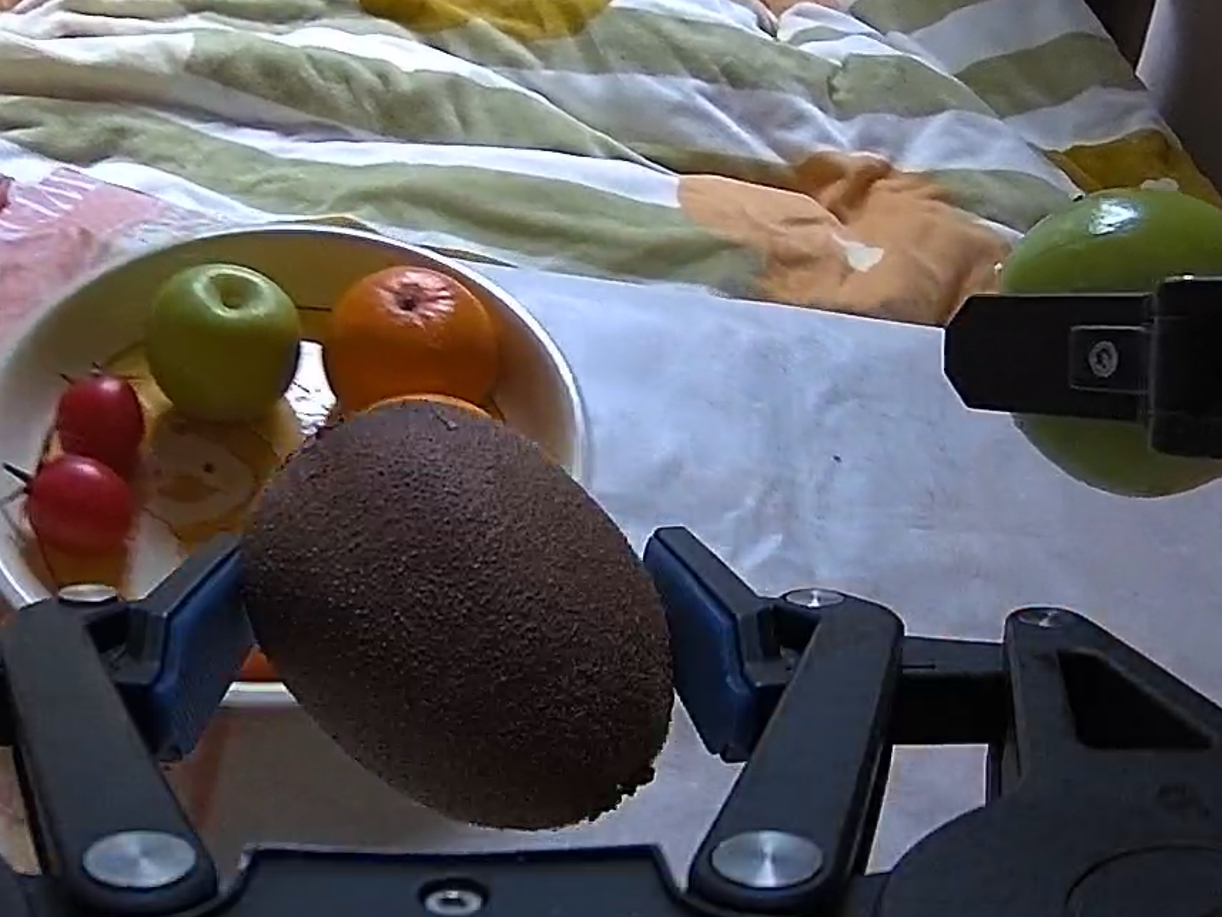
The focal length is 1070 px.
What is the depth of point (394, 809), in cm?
26.9
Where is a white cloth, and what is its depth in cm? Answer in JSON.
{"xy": [899, 438], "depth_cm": 38.7}
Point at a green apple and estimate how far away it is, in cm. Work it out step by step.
Location: (224, 338)
Edge pixels: (211, 422), (231, 265)
Size in the image = √((231 - 211)² + (422 - 265)²) = 158 px
Physical size ≈ 5.3 cm
Depth = focal length · physical size / size in the image = 1070 · 5.3 / 158 = 35.9 cm
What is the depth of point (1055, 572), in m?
0.340
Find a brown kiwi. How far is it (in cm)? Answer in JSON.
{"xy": [457, 616], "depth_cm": 11.5}
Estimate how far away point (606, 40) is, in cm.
91.3
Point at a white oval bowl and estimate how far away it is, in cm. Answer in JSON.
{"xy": [0, 410], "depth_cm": 32.8}
